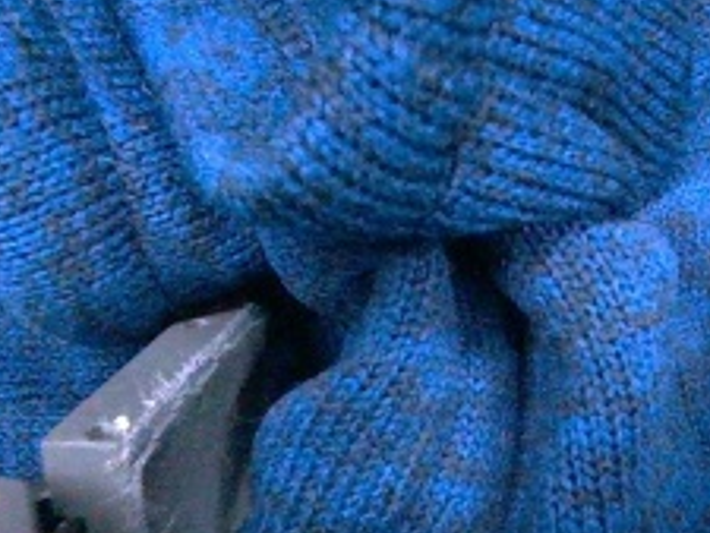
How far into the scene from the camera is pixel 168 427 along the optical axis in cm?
7.1

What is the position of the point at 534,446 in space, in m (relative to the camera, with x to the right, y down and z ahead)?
(0.021, 0.021, 0.077)

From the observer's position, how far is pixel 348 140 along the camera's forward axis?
6.6 cm

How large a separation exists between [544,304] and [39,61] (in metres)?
0.063

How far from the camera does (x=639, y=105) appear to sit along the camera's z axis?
0.074 m

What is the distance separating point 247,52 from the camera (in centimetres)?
7.9

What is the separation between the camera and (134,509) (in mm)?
67

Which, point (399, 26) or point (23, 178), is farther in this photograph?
point (23, 178)

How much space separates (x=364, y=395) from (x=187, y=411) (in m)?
0.018

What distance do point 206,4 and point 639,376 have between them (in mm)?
63

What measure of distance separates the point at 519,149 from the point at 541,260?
1.3cm

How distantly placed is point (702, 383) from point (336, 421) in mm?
46

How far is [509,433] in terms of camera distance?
0.080m

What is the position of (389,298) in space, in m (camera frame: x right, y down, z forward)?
(0.004, 0.004, 0.079)

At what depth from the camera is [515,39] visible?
6.7 centimetres

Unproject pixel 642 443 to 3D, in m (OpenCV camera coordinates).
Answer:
(0.032, 0.020, 0.072)

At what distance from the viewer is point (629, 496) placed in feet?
0.238

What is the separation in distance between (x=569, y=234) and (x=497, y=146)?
0.013 m

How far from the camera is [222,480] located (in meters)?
0.082

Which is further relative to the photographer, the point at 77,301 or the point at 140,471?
the point at 77,301
